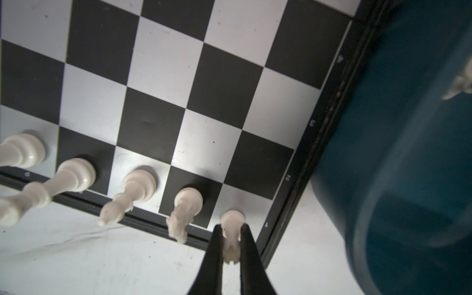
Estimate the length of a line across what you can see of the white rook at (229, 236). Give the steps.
Actual span ≈ 3.2 cm
Edge pixels: (226, 262), (234, 209)
Span in pixels = √((234 - 226)² + (262 - 209)²) = 54 px
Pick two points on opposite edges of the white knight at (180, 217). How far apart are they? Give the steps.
Actual span ≈ 3.0 cm
Edge pixels: (171, 237), (195, 188)
Span in pixels = √((195 - 171)² + (237 - 188)²) = 55 px
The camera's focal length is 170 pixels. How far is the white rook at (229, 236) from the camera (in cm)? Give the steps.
Distance from the camera = focal length · actual span / span in pixels = 170 · 3.2 / 54 = 10.1 cm
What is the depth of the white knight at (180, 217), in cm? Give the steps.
Distance from the camera = focal length · actual span / span in pixels = 170 · 3.0 / 55 = 9.3 cm
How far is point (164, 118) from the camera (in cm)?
9.9
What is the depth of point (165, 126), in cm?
10.0
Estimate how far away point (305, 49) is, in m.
0.091
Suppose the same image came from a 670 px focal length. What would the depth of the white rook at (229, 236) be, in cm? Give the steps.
Distance from the camera = focal length · actual span / span in pixels = 670 · 3.2 / 54 = 39.7 cm
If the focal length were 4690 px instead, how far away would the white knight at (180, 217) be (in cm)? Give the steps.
Distance from the camera = focal length · actual span / span in pixels = 4690 · 3.0 / 55 = 255.8 cm
